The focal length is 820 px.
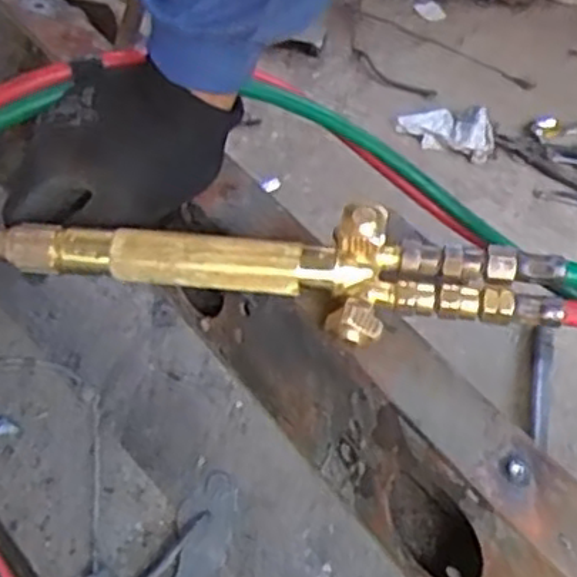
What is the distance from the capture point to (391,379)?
0.400 meters

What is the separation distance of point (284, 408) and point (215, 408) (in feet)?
2.287

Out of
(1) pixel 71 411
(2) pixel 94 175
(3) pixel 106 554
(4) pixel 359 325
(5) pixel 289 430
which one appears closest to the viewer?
(4) pixel 359 325

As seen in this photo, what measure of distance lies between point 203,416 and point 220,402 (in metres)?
0.033

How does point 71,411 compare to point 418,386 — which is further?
point 71,411

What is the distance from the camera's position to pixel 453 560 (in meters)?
0.446

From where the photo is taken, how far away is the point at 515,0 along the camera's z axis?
2190mm

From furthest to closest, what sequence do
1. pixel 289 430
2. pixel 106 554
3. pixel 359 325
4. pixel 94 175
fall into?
pixel 106 554, pixel 289 430, pixel 94 175, pixel 359 325

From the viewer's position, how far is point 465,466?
1.230ft

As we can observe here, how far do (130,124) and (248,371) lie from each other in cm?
15.9

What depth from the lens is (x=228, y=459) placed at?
3.646 ft

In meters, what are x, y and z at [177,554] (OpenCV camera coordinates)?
(-0.096, 0.232, 0.711)

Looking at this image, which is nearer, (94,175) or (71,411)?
(94,175)

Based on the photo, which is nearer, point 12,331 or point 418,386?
point 418,386

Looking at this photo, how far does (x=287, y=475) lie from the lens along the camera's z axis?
43.20 inches

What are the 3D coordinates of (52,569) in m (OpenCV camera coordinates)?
(-0.205, 0.244, 0.711)

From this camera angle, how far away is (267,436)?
44.82 inches

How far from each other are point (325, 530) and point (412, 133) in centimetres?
95.1

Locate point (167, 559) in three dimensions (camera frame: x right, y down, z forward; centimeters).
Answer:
(-10.5, 23.4, 70.7)

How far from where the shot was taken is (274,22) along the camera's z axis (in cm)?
42.0

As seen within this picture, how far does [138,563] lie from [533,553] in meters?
0.458

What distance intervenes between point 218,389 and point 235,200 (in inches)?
28.78

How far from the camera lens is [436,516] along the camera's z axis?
45.9cm
